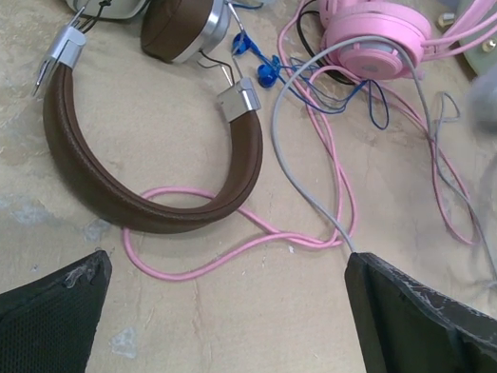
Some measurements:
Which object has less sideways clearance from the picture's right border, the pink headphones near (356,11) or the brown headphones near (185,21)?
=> the pink headphones
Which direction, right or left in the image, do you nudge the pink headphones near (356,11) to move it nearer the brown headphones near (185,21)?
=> left
